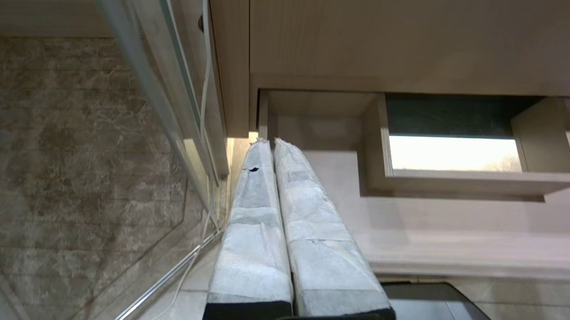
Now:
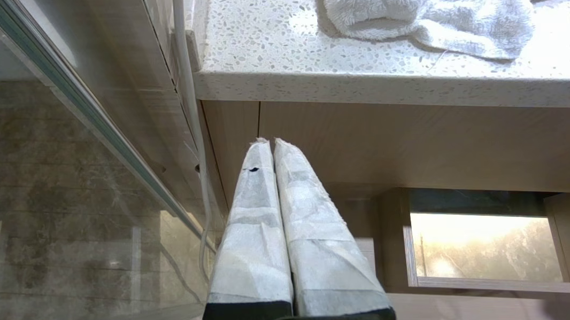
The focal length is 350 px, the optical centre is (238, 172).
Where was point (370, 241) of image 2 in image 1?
[354, 154]
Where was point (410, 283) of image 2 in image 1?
[385, 174]
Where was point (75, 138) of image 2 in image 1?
[83, 85]
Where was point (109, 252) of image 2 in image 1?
[115, 184]
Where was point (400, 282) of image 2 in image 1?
[378, 178]
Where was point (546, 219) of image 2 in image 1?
[512, 138]
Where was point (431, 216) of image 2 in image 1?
[409, 137]
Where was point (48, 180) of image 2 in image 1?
[58, 122]
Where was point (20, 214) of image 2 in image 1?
[32, 152]
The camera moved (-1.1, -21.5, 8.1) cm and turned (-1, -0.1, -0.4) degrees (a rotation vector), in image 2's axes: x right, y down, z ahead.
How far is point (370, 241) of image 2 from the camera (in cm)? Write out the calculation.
Match in image 1: (354, 154)
Lens distortion: small
With the camera's turn undone = (354, 154) rotated by (1, 0.1, 0.4) degrees = (355, 149)
Parallax in y = 149 − 241 = -92 px
Pixels from centre = 149 − 172 = -23 px
Depth = (focal length × move down − pixels from centre × move ahead) / parallax = (350 × (-21.5) − (-23) × 8.1) / (-92) = (-7525 − (-186.3)) / (-92) = -7338.7 / (-92) = 79.8 cm
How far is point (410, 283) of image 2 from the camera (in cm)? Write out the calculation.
Match in image 1: (385, 174)
Lens distortion: small
With the camera's turn undone = (385, 174) rotated by (1, 0.1, 0.4) degrees = (386, 169)
Parallax in y = 169 − 283 = -114 px
Pixels from centre = 169 − 172 = -3 px
Depth = (focal length × move down − pixels from centre × move ahead) / parallax = (350 × (-21.5) − (-3) × 8.1) / (-114) = (-7525 − (-24.3)) / (-114) = -7500.7 / (-114) = 65.8 cm
